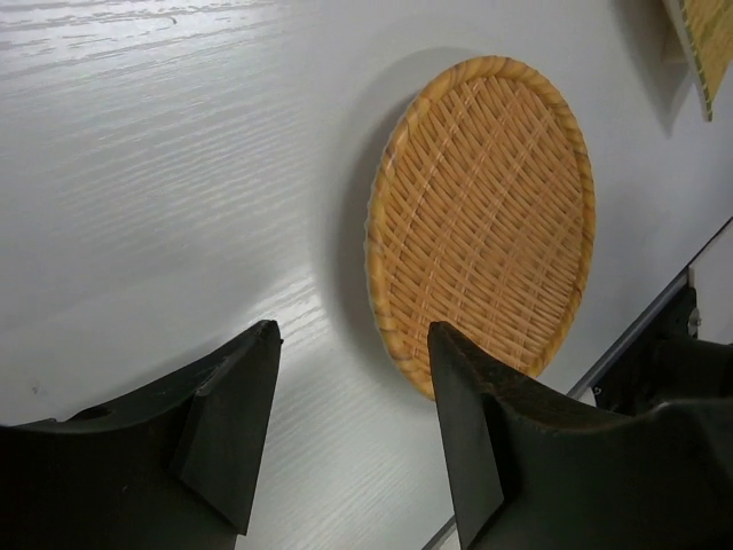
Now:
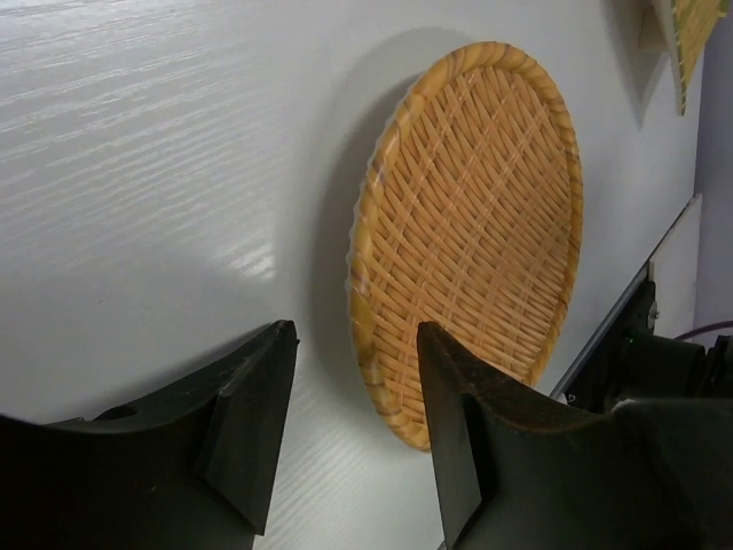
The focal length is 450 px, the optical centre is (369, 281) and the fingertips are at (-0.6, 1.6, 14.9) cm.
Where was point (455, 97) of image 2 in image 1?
[460, 102]
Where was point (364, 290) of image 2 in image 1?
[379, 250]
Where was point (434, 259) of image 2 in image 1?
[447, 238]
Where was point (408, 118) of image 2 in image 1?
[416, 116]
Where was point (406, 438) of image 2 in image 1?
[417, 384]
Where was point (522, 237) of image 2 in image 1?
[534, 227]
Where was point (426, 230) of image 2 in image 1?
[438, 212]
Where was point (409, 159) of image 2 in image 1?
[419, 150]
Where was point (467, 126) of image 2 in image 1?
[474, 126]
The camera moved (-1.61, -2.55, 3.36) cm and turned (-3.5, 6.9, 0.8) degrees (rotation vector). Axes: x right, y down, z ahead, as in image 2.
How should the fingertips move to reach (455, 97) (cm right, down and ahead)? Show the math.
Same point in image 1: (460, 102)
Lens distortion: small
With the camera's turn undone = (460, 102) rotated by (3.5, -6.9, -0.8) degrees = (404, 72)
Shift in x = 404 - 455 = -51 px
Pixels from centre = 404 - 369 = 35 px
Depth = (focal length * move right - pixels from centre * move ahead) / shift = (450 * (-1.61) - 35 * 3.36) / (-51) = (-724.5 - 117.6) / (-51) = -842.1 / (-51) = 16.5 cm
Right of the camera = (x - centre x) * depth / focal length = (455 - 369) * 16.5 / 450 = 3.2 cm
Down from the camera = (y - centre y) * depth / focal length = (97 - 281) * 16.5 / 450 = -6.7 cm
From the fingertips = (right, down, depth) - fingertips = (3.2, -6.7, 16.5) - (-0.6, 1.6, 14.9) = (3.8, -8.3, 1.6) cm
If I closed now, would that point be between the fingertips? no
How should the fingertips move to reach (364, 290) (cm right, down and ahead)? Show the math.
Same point in image 1: (379, 250)
Lens distortion: small
With the camera's turn undone = (379, 250) rotated by (3.5, -6.9, -0.8) degrees = (324, 222)
Shift in y = 222 - 290 = -68 px
Pixels from centre = 222 - 281 = -59 px
Depth = (focal length * move down - pixels from centre * move ahead) / shift = (450 * (-2.55) - (-59) * 3.36) / (-68) = (-1147.5 - (-198.24)) / (-68) = -949.26 / (-68) = 14.0 cm
Right of the camera = (x - centre x) * depth / focal length = (364 - 369) * 14.0 / 450 = -0.2 cm
Down from the camera = (y - centre y) * depth / focal length = (290 - 281) * 14.0 / 450 = 0.3 cm
From the fingertips = (right, down, depth) - fingertips = (-0.2, 0.3, 14.0) - (-0.6, 1.6, 14.9) = (0.4, -1.3, -0.9) cm
If I closed now, would that point be between the fingertips? maybe
